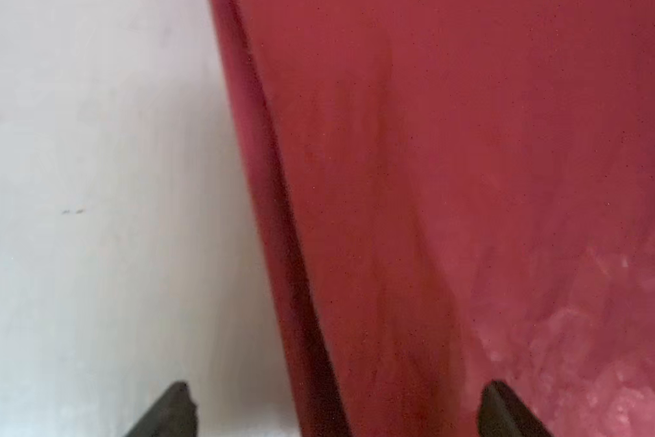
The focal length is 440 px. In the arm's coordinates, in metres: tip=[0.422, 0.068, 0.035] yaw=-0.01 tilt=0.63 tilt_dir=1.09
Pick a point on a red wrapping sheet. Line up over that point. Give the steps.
Red wrapping sheet: pixel (582, 10)
Going straight down, the gripper lands at: (319, 387)
Error right in the image: about 0.070 m
Error up in the image: about 0.091 m
Image right, in the arm's axes = (cos(yaw), sin(yaw)) = (cos(-0.01), sin(-0.01)) = (1.000, -0.010)
Image up, in the arm's axes = (-sin(yaw), cos(yaw)) = (0.010, 1.000)
Move = error right * image right + error up * image up = 0.070 * (1.000, -0.010) + 0.091 * (0.010, 1.000) = (0.071, 0.090) m
Goal = tip + move = (0.422, 0.068) + (0.071, 0.090) = (0.493, 0.158) m
Length of the move = sqrt(0.071^2 + 0.090^2) = 0.115 m
Lined up already (within 0.02 m)? 0.115 >= 0.02, so no
